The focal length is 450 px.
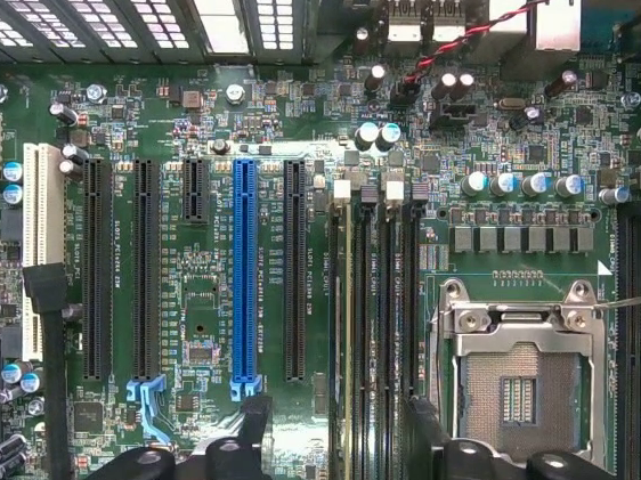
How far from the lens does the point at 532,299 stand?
0.194 m

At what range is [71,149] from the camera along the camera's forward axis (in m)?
0.176

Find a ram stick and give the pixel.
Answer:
(341, 320)

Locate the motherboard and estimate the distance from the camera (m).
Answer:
(205,320), 0.187 m

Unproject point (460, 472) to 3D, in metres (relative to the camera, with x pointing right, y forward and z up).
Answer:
(0.028, 0.090, -0.047)

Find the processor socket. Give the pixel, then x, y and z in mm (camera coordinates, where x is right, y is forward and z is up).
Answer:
(518, 393), at (84, 191, -66)

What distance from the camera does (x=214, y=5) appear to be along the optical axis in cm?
15.0

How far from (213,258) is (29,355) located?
8.1cm

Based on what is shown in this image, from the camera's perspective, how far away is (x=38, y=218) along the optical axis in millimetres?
173

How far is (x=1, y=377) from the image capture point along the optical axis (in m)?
0.179

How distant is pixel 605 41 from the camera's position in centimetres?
19.8

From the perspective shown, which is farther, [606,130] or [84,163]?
[606,130]

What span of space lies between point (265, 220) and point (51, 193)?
8.6 centimetres

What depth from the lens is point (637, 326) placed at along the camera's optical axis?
0.637 feet

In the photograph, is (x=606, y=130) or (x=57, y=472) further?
(x=606, y=130)

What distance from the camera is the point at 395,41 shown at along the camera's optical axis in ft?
0.596

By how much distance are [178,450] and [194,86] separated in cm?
15.5

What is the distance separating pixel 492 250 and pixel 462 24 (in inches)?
3.61

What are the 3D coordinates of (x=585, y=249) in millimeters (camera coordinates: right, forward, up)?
(110, 189, -4)
